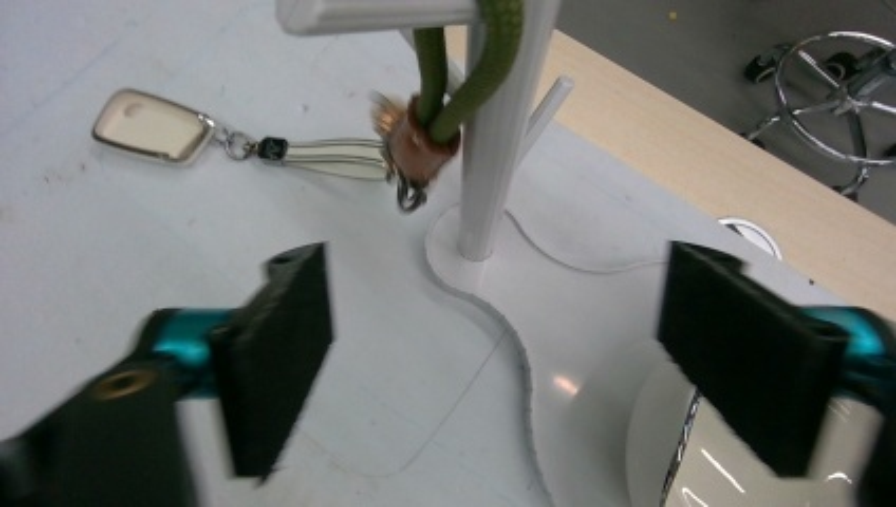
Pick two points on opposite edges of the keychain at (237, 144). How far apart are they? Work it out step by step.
Physical size ≈ 18.3 cm
Opposite edges: (100, 116), (386, 175)
Apparent size = √((386 - 100)² + (175 - 116)²) = 292 px
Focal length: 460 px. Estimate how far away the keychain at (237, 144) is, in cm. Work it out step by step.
Depth = focal length · physical size / apparent size = 460 · 18.3 / 292 = 28.8 cm
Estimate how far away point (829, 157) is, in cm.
96.6
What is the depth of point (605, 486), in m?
0.22
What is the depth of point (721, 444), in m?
0.22
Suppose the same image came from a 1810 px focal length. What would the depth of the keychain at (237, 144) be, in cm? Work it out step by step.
Depth = focal length · physical size / apparent size = 1810 · 18.3 / 292 = 113.4 cm
